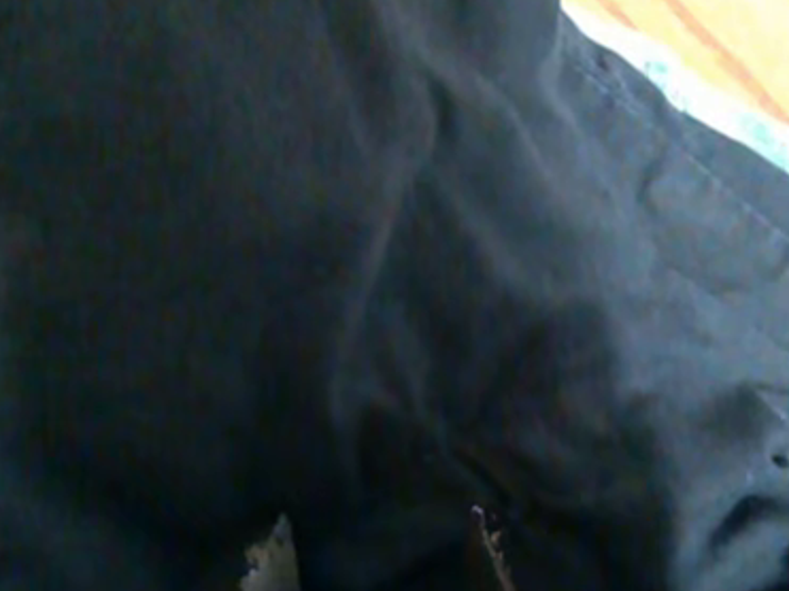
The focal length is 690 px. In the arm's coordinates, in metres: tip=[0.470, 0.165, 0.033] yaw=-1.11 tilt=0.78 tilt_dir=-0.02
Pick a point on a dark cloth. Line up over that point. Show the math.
Dark cloth: pixel (215, 239)
Spot straight below the gripper: (339, 530)
Gap right in the picture ~ -0.021 m
Gap up in the picture ~ 0.045 m
Picture right, in the arm's axes = (cos(yaw), sin(yaw)) = (cos(-1.11), sin(-1.11)) = (0.445, -0.896)
Picture up, in the arm's axes = (-sin(yaw), cos(yaw)) = (0.896, 0.445)
Move = gap right * picture right + gap up * picture up = -0.021 * (0.445, -0.896) + 0.045 * (0.896, 0.445) = (0.031, 0.039) m
Goal = tip + move = (0.470, 0.165) + (0.031, 0.039) = (0.501, 0.204) m
Distance to move = sqrt(0.031**2 + 0.039**2) = 0.050 m
Lined up to begin with (within 0.02 m)? 0.050 >= 0.02, so no
